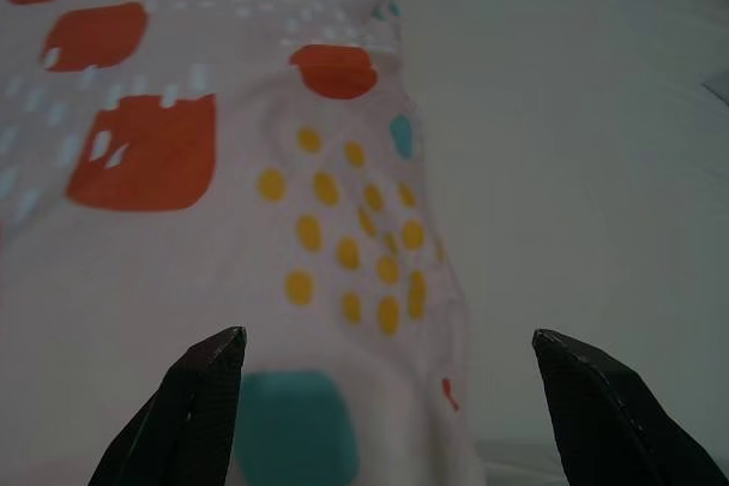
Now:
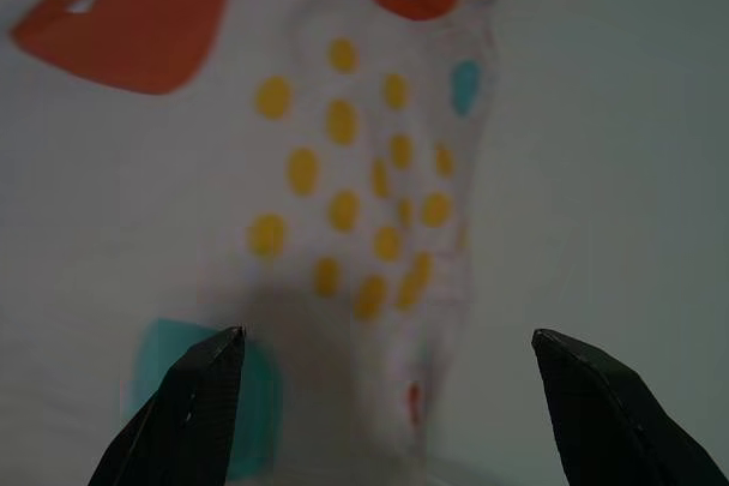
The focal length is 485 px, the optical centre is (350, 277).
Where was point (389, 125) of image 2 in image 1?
[359, 180]
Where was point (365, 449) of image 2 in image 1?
[425, 437]
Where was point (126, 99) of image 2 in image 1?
[163, 217]
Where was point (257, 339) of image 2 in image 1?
[315, 369]
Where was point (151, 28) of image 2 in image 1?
[165, 160]
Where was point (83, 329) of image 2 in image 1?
hidden
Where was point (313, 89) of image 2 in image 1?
[297, 170]
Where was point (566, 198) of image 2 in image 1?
[509, 198]
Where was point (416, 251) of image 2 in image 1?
[410, 270]
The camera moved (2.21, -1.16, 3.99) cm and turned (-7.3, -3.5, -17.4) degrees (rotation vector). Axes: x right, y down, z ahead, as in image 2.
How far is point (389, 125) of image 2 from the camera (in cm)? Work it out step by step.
Match in image 1: (359, 180)
Lens distortion: small
With the camera's turn undone = (359, 180) rotated by (7.3, 3.5, 17.4) degrees = (428, 126)
Disparity in x = 428 - 389 = 39 px
Pixels from centre = 428 - 350 = 78 px
Depth = (focal length × move right - pixels from centre × move ahead) / disparity = (485 × 2.21 - 78 × 3.99) / 39 = (1071.85 - 311.22) / 39 = 760.63 / 39 = 19.5 cm
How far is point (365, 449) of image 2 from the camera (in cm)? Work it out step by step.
Match in image 1: (425, 437)
Lens distortion: small
With the camera's turn undone = (425, 437) rotated by (7.3, 3.5, 17.4) degrees = (411, 392)
Disparity in y = 392 - 449 = -57 px
Pixels from centre = 392 - 277 = 115 px
Depth = (focal length × move down - pixels from centre × move ahead) / disparity = (485 × (-1.16) - 115 × 3.99) / (-57) = (-562.6 - 458.85) / (-57) = -1021.45 / (-57) = 17.9 cm
